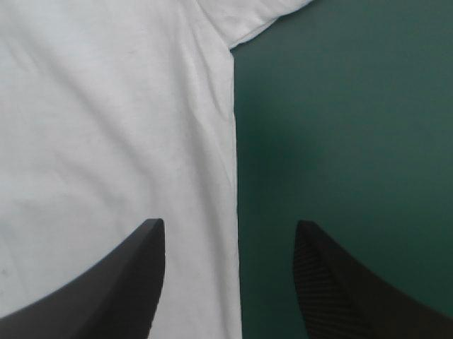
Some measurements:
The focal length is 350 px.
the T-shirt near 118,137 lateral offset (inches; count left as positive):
2.4
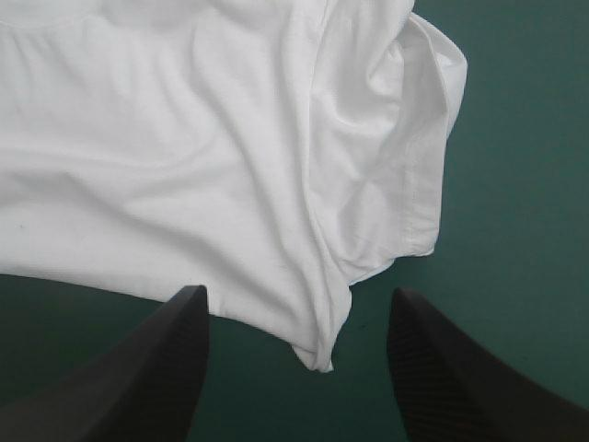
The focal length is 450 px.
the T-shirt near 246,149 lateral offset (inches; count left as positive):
1.4
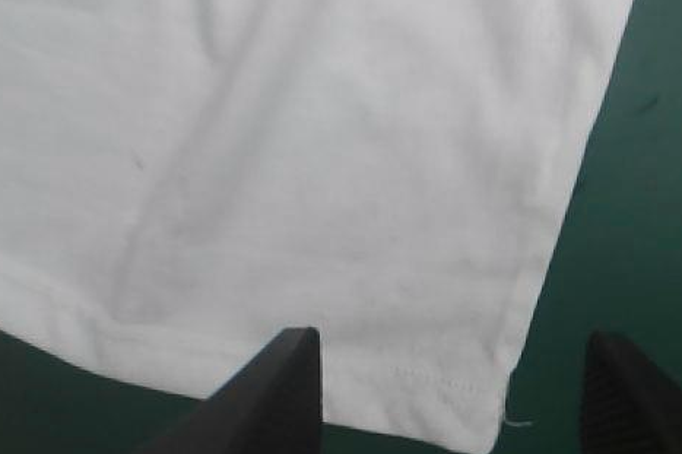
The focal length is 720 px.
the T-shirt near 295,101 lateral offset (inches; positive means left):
1.8
